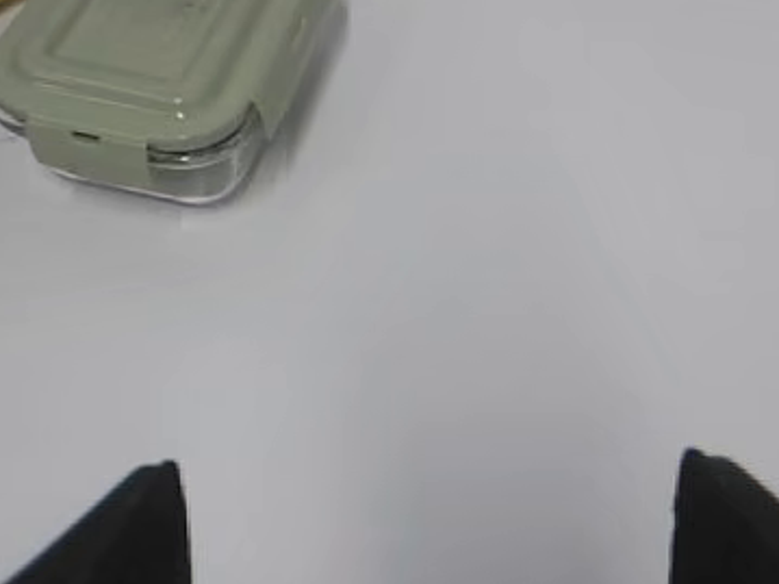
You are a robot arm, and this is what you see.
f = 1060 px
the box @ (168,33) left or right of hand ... Left.
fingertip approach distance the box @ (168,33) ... 32.3 cm.
